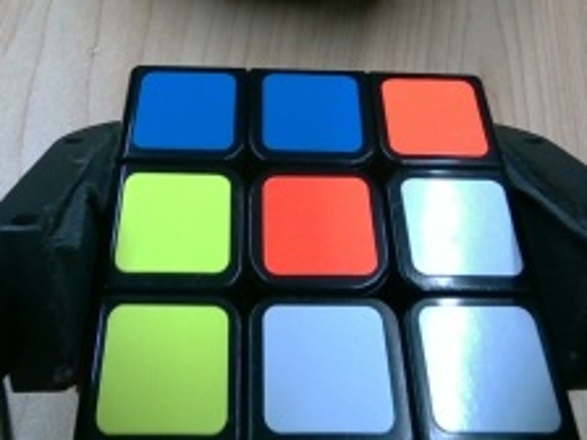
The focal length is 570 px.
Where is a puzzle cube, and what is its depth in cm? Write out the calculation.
Pixel: (318, 257)
Edges: (104, 274), (533, 283)
Size in pixels = sqrt((533 - 104)^2 + (283 - 274)^2) = 429 px
Physical size ≈ 5.9 cm
Distance from the camera = focal length * physical size / size in pixels = 570 * 5.9 / 429 = 7.8 cm
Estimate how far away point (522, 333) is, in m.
0.07
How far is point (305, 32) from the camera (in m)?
0.17
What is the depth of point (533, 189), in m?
0.08
